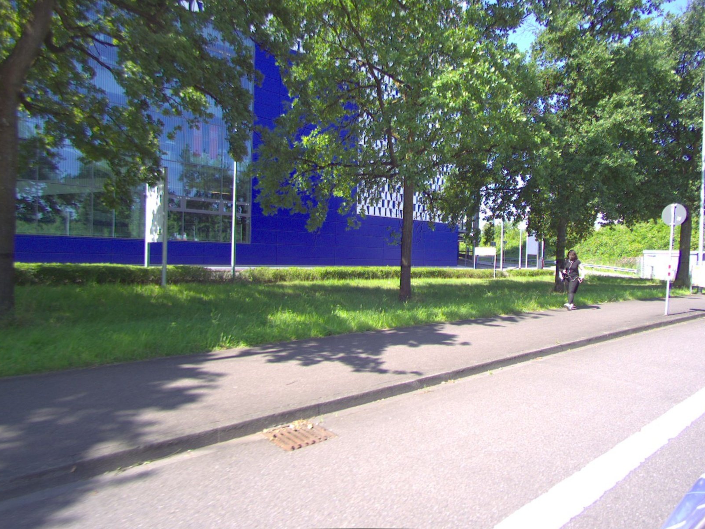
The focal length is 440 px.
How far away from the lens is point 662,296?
1610cm

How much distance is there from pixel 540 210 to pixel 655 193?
914 cm

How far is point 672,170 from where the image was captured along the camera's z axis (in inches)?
1039

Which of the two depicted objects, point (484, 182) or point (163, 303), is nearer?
point (163, 303)

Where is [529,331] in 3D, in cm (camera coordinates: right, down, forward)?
(342, 123, 835)

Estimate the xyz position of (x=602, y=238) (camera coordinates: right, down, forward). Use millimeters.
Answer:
(35771, -3629, 61620)

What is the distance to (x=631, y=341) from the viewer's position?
8061 millimetres

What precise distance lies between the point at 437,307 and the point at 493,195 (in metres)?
10.5

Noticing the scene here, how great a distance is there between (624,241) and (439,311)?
60927mm

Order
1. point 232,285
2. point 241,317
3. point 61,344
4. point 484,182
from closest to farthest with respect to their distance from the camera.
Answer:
1. point 61,344
2. point 241,317
3. point 232,285
4. point 484,182

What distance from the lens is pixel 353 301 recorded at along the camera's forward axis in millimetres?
12827

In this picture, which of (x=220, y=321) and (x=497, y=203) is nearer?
(x=220, y=321)

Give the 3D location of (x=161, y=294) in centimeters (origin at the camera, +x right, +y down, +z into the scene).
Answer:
(-569, 85, 1325)

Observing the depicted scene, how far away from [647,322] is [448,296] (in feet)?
22.3

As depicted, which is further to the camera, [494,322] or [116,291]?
[116,291]

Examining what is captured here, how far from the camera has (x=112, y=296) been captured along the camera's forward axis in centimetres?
1241

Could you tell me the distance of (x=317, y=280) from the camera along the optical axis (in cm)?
1909

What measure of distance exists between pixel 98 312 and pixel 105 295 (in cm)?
280

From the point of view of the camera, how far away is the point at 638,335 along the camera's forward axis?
8.73 metres

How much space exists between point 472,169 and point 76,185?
2277 cm

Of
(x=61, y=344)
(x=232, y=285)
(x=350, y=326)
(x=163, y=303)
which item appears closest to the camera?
(x=61, y=344)

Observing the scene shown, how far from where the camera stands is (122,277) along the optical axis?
15144 mm

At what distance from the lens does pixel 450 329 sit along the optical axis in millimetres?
8257
